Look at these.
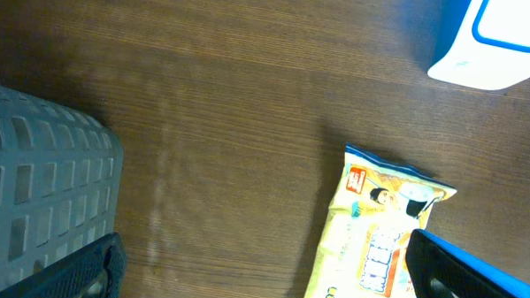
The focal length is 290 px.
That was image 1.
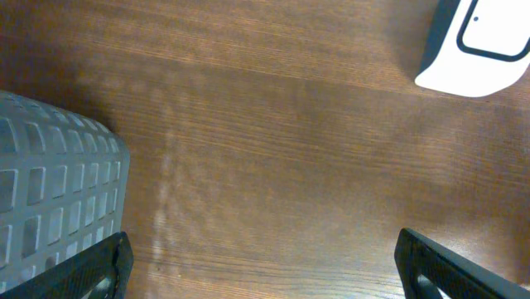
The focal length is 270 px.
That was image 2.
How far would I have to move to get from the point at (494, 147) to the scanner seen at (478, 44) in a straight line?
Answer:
14 cm
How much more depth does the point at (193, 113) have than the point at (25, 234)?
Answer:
Around 18 cm deeper.
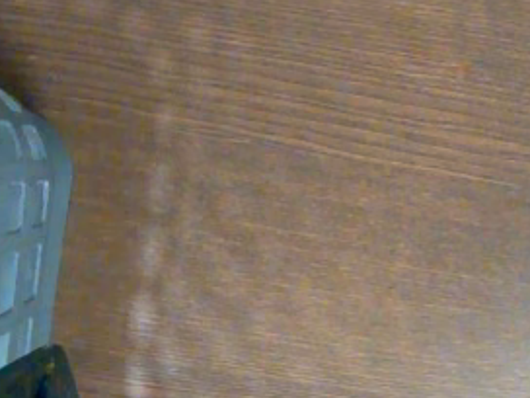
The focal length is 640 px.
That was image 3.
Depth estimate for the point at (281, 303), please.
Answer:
About 36 cm.
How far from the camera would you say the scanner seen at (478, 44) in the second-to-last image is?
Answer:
It's 27 cm away.
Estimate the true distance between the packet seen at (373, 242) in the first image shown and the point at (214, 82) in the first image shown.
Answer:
Approximately 26 cm.
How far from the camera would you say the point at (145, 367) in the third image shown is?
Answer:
The depth is 38 cm.
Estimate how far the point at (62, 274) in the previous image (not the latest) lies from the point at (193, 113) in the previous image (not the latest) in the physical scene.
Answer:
They're about 30 cm apart.
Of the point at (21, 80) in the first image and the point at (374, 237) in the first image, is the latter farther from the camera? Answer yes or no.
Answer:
no
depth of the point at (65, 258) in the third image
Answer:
The camera is 39 cm from the point at (65, 258) in the third image.
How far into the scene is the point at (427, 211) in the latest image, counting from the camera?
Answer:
Somewhere near 34 cm.
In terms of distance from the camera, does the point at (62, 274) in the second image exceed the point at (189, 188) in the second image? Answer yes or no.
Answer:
no
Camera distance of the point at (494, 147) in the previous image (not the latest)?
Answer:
Roughly 34 cm.
